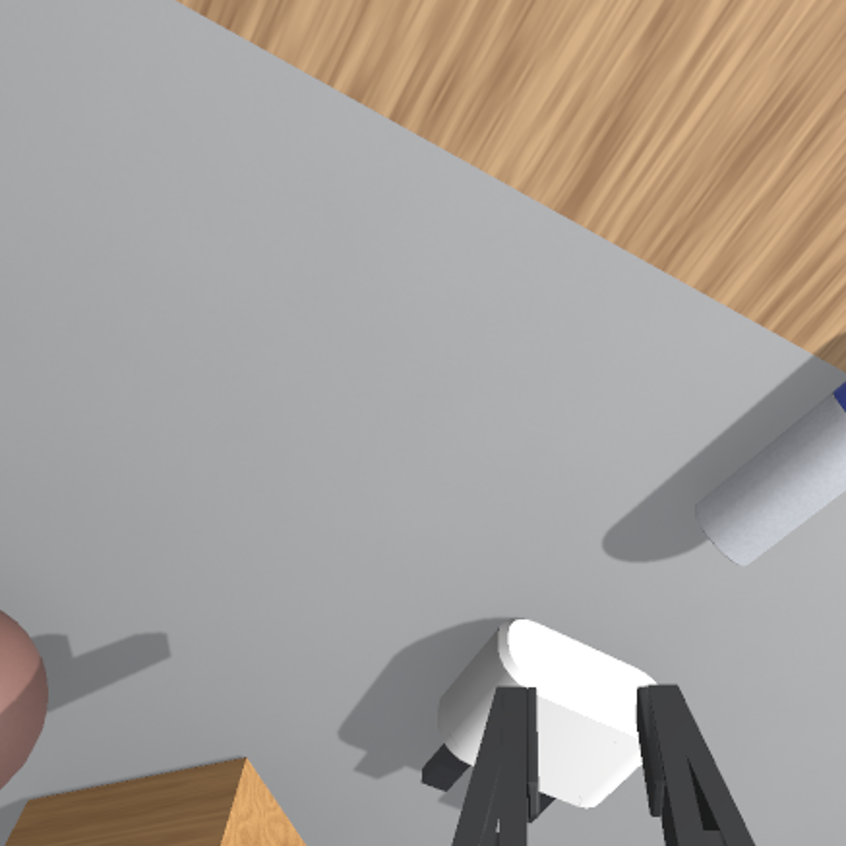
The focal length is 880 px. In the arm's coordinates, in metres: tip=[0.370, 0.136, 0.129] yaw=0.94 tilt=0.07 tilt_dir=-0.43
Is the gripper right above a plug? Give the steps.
Plug: at (568, 705)
Where the gripper would land: (562, 455)
Gap right in the image ≈ 0.000 m
Gap up in the image ≈ -0.044 m
Image right, in the arm's axes = (cos(yaw), sin(yaw)) = (cos(0.94), sin(0.94)) = (0.590, 0.808)
Image up, in the arm's axes = (-sin(yaw), cos(yaw)) = (-0.808, 0.590)
Move = gap right × image right + gap up × image up = 0.000 × (0.590, 0.808) + (-0.044) × (-0.808, 0.590) = (0.036, -0.026) m
Target = tip + move = (0.370, 0.136) + (0.036, -0.026) = (0.406, 0.110) m
Distance to move = √(0.036² + (-0.026)²) = 0.044 m
Lined up (within 0.02 m)? 0.044 ≥ 0.02, so no
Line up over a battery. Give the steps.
Battery: at (837, 442)
Where the gripper would land: (562, 455)
Gap right in the image ≈ 0.044 m
Gap up in the image ≈ 0.010 m
Image right, in the arm's axes = (cos(yaw), sin(yaw)) = (cos(0.94), sin(0.94)) = (0.590, 0.808)
Image up, in the arm's axes = (-sin(yaw), cos(yaw)) = (-0.808, 0.590)
Move = gap right × image right + gap up × image up = 0.044 × (0.590, 0.808) + 0.010 × (-0.808, 0.590) = (0.018, 0.041) m
Target = tip + move = (0.370, 0.136) + (0.018, 0.041) = (0.388, 0.177) m
Distance to move = √(0.018² + 0.041²) = 0.045 m
Lined up to begin with (within 0.02 m)? 0.045 ≥ 0.02, so no
